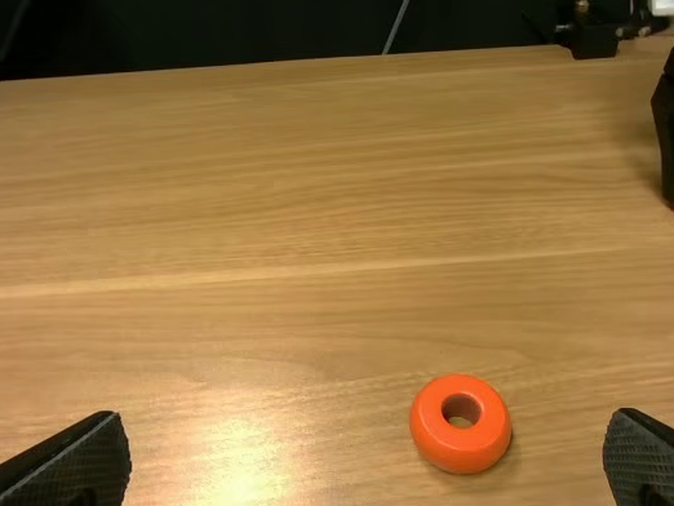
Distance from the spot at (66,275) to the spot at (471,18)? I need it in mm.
555

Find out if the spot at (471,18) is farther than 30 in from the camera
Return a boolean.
False

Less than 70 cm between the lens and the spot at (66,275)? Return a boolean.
True

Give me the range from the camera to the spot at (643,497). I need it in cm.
6.8

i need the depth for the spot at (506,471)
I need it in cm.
20.8

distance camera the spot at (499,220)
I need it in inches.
13.3

